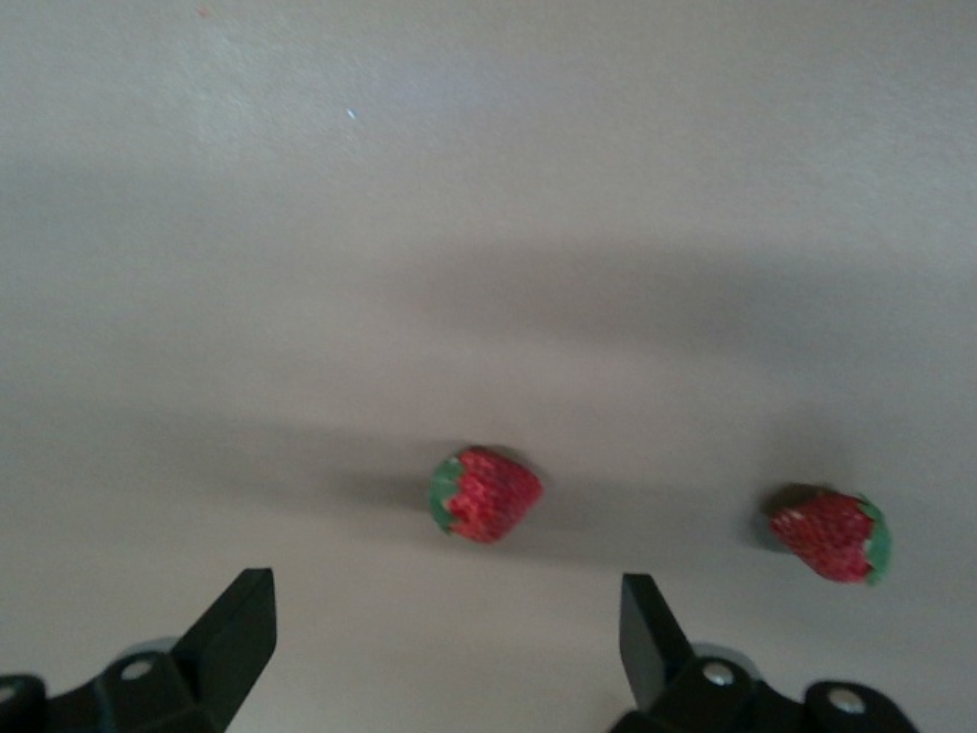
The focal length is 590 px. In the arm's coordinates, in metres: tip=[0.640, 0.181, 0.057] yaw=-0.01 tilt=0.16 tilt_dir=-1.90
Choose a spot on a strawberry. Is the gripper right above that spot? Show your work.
Strawberry: pixel (483, 492)
Going straight down, the gripper lands at: (465, 513)
Gap right in the picture ~ 0.007 m
Gap up in the picture ~ 0.006 m
Picture right, in the arm's axes = (cos(yaw), sin(yaw)) = (cos(-0.01), sin(-0.01)) = (1.000, -0.010)
Picture up, in the arm's axes = (-sin(yaw), cos(yaw)) = (0.010, 1.000)
Move = gap right * picture right + gap up * picture up = 0.007 * (1.000, -0.010) + 0.006 * (0.010, 1.000) = (0.007, 0.006) m
Target = tip + move = (0.640, 0.181) + (0.007, 0.006) = (0.647, 0.187) m
Distance to move = sqrt(0.007**2 + 0.006**2) = 0.009 m
Lined up (within 0.02 m)? 0.009 < 0.02, so yes
